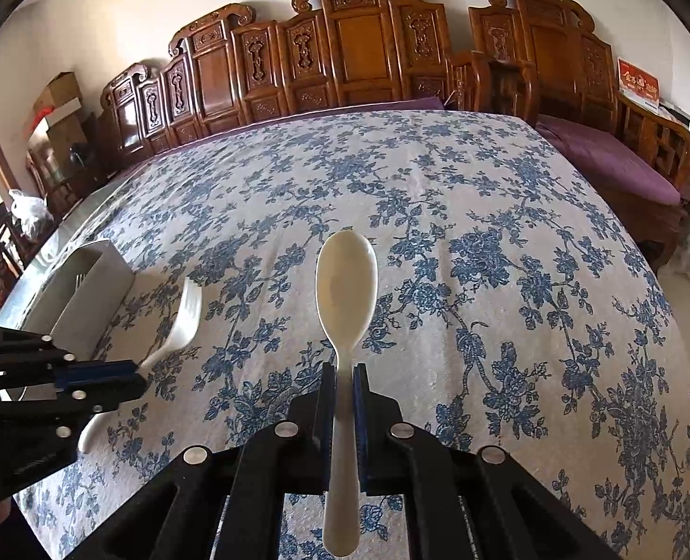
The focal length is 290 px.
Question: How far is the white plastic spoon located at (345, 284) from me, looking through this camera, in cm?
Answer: 14.9 centimetres.

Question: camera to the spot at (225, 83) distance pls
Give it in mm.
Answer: 1073 millimetres.

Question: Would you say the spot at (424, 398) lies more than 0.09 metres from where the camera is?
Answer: Yes.

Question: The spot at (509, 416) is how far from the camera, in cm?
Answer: 12.5 centimetres.

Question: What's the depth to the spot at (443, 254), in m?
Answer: 0.215 metres.

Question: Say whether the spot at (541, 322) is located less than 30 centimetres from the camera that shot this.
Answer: Yes.

